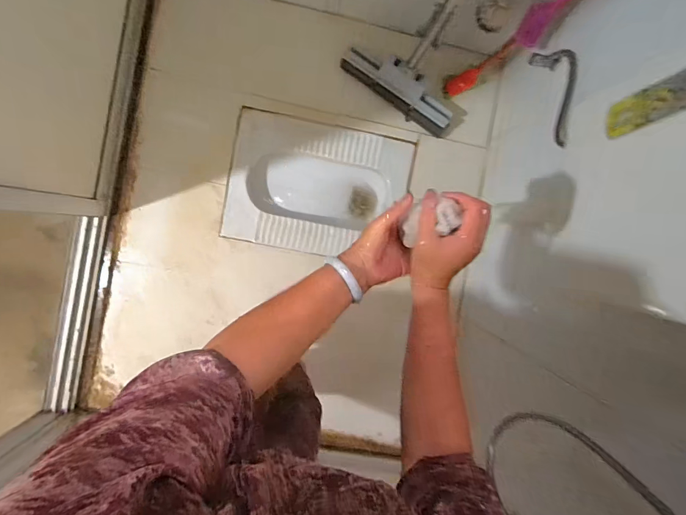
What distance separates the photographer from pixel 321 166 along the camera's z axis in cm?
116.5

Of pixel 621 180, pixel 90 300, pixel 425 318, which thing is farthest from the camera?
pixel 90 300

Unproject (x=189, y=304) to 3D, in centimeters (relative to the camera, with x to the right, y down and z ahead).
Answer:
(-47.5, 14.6, 112.8)

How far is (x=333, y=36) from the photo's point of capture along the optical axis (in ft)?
3.441

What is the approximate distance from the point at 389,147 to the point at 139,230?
31.48 inches

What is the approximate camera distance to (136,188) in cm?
107.8

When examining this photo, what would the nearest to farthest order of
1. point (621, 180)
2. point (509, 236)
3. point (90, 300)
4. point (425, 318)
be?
point (425, 318) < point (621, 180) < point (509, 236) < point (90, 300)

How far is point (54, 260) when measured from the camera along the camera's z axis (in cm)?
112.1

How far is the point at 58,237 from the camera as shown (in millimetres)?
1110

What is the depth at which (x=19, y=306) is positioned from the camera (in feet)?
3.778

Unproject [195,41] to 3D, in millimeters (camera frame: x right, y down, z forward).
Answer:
(-418, -614, 1034)

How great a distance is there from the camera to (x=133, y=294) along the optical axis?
1099 millimetres

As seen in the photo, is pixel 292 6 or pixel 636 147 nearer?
pixel 636 147

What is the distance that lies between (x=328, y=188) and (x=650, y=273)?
0.873 meters

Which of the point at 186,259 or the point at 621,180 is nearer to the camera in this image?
the point at 621,180

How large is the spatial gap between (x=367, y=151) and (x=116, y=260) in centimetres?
82.5

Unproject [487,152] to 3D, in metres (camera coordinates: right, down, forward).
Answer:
(0.472, -0.344, 1.191)

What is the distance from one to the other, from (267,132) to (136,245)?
0.523 meters

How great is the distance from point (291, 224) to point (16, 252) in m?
0.830

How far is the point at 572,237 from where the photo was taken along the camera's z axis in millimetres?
628

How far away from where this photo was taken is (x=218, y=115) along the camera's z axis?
3.590 ft

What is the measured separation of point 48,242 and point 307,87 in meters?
0.913

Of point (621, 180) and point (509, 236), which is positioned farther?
point (509, 236)
